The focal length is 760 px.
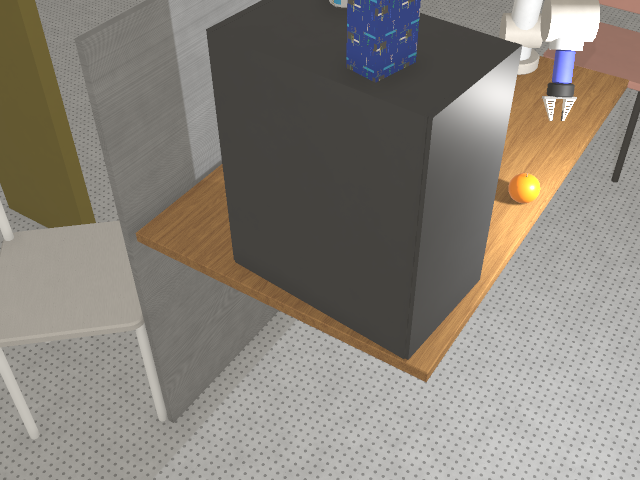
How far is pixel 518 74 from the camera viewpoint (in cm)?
231.4

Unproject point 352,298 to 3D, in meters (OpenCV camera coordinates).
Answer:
(0.064, 0.115, 1.503)

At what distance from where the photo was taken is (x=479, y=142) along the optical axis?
1.320 m

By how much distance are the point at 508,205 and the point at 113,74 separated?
96.3 centimetres

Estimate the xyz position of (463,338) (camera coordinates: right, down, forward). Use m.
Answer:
(0.480, 0.329, 2.548)

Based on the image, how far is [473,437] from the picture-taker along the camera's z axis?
226.3 centimetres

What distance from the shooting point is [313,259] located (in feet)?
4.973

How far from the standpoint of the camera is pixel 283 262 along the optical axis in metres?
1.591

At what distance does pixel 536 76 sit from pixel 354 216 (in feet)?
3.957

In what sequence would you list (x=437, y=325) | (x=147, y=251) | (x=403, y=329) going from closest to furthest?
(x=403, y=329), (x=437, y=325), (x=147, y=251)

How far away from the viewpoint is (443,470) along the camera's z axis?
2.183 m

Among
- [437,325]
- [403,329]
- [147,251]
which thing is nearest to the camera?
[403,329]

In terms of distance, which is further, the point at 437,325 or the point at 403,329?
the point at 437,325

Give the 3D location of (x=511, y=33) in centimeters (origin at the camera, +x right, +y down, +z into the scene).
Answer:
(56.4, -60.8, 224.5)

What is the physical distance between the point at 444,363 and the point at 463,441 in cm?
29.3

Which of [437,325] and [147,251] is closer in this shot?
[437,325]

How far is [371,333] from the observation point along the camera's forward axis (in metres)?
1.527

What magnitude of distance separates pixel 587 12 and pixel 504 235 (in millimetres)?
549

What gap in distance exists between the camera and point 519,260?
9.269 feet

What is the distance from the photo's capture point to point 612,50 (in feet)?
10.039

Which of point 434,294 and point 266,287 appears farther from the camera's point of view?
point 266,287

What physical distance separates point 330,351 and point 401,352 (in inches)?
40.74

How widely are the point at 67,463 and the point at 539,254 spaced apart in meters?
1.780
